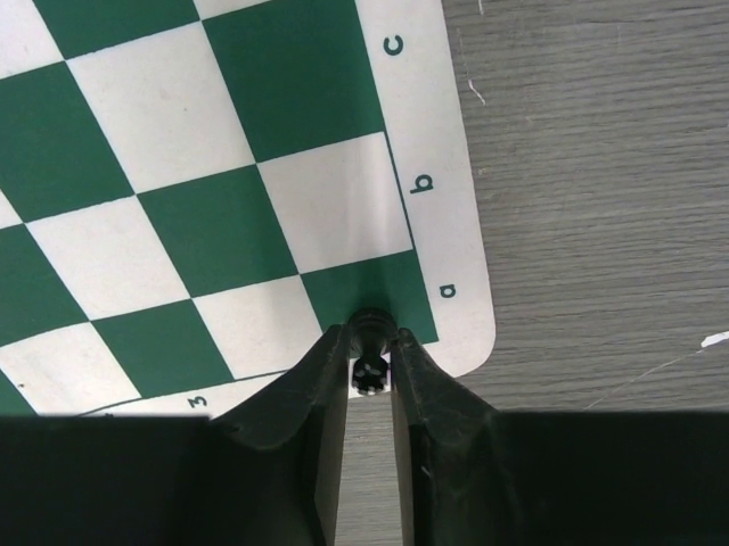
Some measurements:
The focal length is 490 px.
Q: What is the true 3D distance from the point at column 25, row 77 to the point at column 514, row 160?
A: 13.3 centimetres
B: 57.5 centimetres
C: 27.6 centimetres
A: A
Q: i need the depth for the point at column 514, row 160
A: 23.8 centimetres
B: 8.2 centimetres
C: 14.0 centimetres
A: C
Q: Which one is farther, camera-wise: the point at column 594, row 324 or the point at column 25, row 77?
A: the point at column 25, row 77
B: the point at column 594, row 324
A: B
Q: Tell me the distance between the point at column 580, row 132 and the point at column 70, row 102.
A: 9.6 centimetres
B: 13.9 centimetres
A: B
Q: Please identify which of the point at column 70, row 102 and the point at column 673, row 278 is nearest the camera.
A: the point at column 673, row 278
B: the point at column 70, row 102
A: B
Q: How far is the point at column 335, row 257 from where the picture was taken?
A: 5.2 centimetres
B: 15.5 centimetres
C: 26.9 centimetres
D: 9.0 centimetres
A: B
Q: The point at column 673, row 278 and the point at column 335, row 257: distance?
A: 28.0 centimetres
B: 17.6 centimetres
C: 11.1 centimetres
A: C
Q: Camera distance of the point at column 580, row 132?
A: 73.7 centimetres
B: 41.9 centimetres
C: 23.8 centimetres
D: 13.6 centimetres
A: D
